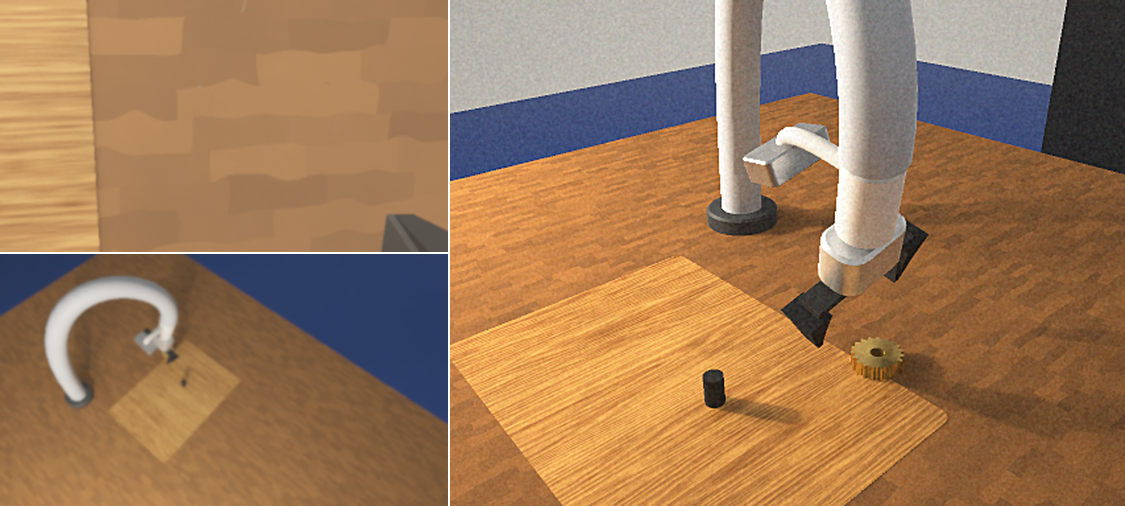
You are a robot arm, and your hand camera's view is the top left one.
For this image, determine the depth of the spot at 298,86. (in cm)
18.0 centimetres.
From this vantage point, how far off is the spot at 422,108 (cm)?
19.5 centimetres.
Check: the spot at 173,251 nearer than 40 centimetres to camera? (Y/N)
Y.
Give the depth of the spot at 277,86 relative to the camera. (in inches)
7.0 inches.
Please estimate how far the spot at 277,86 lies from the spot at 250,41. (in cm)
1.7 centimetres.
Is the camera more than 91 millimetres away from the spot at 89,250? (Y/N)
Y.
